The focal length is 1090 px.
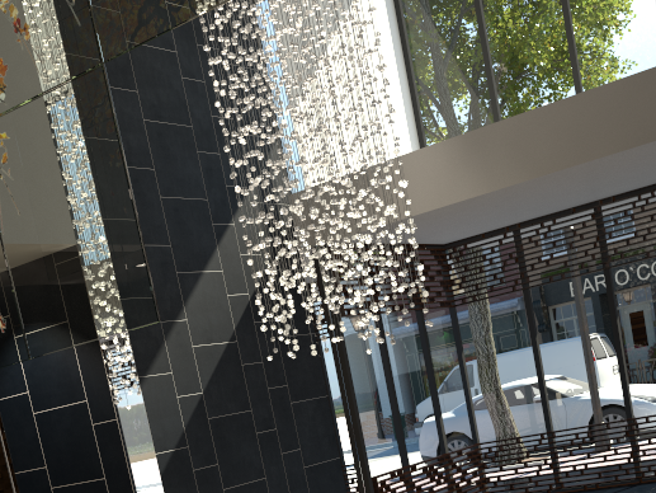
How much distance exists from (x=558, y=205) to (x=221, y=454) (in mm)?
4367

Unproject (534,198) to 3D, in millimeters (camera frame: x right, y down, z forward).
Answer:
(1828, -387, 10214)

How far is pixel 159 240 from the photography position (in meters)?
8.52

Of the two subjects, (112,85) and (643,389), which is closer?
(112,85)

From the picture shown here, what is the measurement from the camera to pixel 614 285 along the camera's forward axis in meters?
11.1

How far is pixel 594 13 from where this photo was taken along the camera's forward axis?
1134 centimetres

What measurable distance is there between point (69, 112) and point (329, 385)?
7.37 meters

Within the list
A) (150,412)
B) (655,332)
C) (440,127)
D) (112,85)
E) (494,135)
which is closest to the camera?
(150,412)

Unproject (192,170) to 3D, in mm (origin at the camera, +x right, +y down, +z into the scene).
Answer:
(-1054, -548, 9055)

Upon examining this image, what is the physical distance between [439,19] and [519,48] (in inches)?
37.8

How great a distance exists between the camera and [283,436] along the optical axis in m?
9.15

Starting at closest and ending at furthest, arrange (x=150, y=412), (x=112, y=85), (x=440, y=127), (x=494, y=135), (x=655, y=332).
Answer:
1. (x=150, y=412)
2. (x=112, y=85)
3. (x=494, y=135)
4. (x=655, y=332)
5. (x=440, y=127)

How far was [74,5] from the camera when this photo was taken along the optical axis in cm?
268

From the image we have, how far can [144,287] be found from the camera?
2.58 metres

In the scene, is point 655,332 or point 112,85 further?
point 655,332

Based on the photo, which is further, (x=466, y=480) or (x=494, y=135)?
(x=466, y=480)

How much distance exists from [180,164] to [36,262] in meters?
6.23

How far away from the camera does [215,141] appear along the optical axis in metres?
9.39

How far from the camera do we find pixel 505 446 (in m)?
11.7

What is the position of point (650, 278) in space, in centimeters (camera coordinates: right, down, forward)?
(311, 31, 1093)

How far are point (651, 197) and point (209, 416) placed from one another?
4.94m

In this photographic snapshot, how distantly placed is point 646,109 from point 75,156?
6.69 m

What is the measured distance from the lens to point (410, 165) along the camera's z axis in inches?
384
